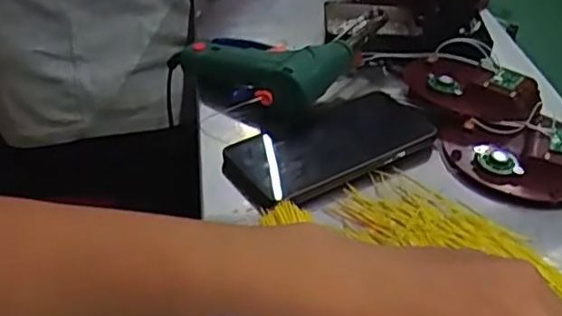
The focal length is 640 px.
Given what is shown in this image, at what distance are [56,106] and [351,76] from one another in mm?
377

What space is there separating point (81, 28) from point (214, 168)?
368 mm

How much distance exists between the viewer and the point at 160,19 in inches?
31.18

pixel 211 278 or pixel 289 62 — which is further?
pixel 289 62

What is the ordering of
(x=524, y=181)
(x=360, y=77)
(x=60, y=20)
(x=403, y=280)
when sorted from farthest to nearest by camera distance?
(x=60, y=20), (x=360, y=77), (x=524, y=181), (x=403, y=280)

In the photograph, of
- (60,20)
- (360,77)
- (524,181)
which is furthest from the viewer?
(60,20)

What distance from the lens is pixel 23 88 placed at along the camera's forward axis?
0.78 metres

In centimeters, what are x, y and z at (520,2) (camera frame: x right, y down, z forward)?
(49.4, -32.1, 132.2)

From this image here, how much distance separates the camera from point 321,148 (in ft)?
1.74

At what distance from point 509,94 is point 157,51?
43.2 centimetres

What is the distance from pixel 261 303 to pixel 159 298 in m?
0.06

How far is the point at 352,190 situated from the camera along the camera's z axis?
47.9 centimetres

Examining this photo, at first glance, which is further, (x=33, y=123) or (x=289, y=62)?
(x=33, y=123)

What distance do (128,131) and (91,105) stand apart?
0.06 meters

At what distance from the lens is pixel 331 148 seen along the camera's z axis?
53.6 centimetres

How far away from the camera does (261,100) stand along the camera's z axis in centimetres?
53.4

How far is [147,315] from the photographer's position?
12.87 inches

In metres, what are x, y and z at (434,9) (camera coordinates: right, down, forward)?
(0.162, -0.156, 0.672)

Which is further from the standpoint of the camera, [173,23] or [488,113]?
[173,23]

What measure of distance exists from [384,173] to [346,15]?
0.25 m

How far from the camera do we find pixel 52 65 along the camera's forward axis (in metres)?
0.77

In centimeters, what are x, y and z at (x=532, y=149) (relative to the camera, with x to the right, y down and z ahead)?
(19.6, -0.6, 50.0)

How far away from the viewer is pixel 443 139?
1.786ft
